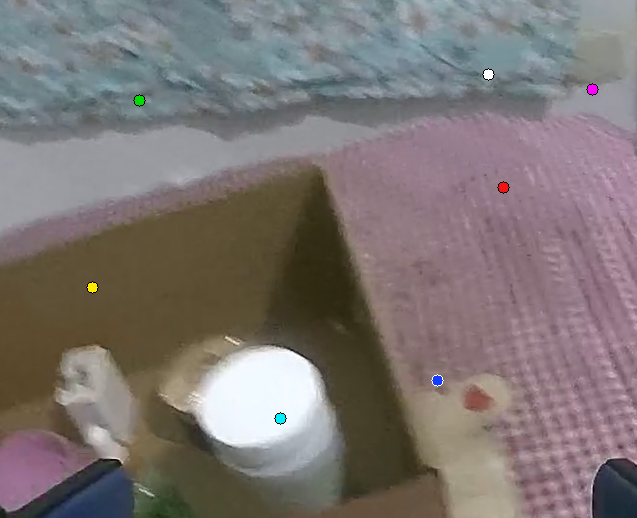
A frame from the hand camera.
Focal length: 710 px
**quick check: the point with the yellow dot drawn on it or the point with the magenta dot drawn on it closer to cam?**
the point with the yellow dot drawn on it

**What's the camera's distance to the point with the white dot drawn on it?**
1.011 metres

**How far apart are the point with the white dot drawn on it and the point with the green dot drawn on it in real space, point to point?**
0.507 metres

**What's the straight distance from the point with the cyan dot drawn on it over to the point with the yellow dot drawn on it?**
0.192 metres

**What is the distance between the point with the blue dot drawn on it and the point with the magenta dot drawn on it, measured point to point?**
0.799 metres

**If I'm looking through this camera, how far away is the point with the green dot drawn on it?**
1.030 metres

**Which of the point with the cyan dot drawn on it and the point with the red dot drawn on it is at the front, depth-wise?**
the point with the cyan dot drawn on it

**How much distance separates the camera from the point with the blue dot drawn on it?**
0.404 metres

